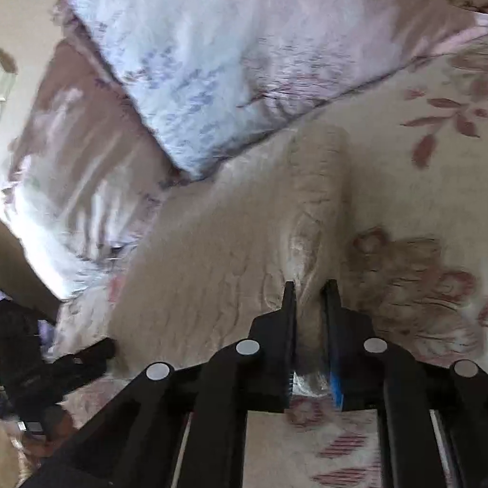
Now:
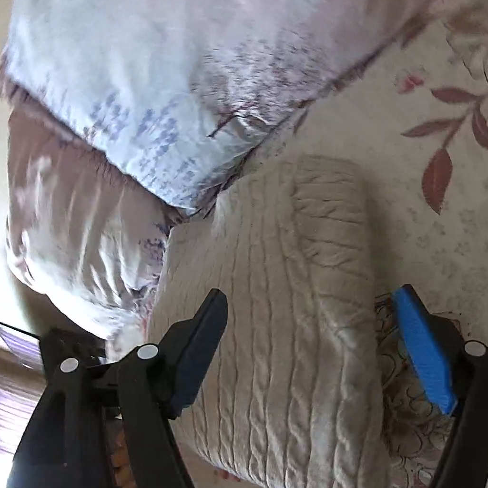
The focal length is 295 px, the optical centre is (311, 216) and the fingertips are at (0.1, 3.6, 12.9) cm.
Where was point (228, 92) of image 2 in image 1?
[269, 73]
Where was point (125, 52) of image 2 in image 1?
[197, 15]
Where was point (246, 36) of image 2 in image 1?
[298, 32]
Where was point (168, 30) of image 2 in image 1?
[240, 9]
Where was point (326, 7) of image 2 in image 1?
[363, 27]
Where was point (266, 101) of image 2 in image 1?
[296, 90]
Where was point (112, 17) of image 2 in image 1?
out of view
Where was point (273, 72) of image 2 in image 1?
[310, 66]
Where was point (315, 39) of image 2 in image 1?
[349, 49]
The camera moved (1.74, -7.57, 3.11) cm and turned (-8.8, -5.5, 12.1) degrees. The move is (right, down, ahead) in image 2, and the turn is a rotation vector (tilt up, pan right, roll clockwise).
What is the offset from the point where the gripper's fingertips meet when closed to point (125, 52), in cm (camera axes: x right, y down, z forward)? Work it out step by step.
Same point in image 1: (197, 15)
Lens distortion: too large to triangulate
Depth by eye ≈ 18.3 cm
Right of the camera ≈ -15.7 cm
Down from the camera ≈ -13.9 cm
From the fingertips = (right, down, depth) - fingertips = (-15.7, -13.9, 18.3) - (0.1, 3.6, 12.9) = (-15.8, -17.5, 5.4) cm
If I closed now, would that point be between the fingertips? no
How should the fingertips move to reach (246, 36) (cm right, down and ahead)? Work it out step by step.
Same point in image 1: (298, 32)
Lens distortion: too large to triangulate
Depth by eye ≈ 18.9 cm
Right of the camera ≈ -5.0 cm
Down from the camera ≈ -13.7 cm
From the fingertips = (right, down, depth) - fingertips = (-5.0, -13.7, 18.9) - (0.1, 3.6, 12.9) = (-5.1, -17.3, 6.0) cm
If I closed now, would that point be between the fingertips? no
